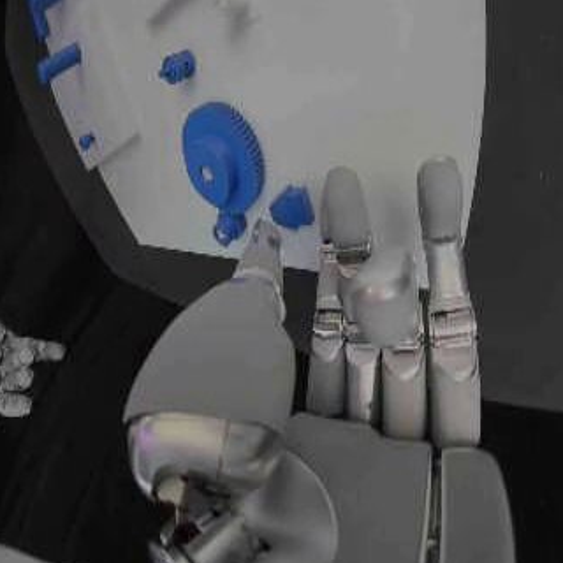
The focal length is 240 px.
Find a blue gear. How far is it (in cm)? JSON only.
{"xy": [222, 164], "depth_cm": 12.6}
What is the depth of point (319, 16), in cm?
7.8
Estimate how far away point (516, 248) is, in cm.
10.6
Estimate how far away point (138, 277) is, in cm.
45.5
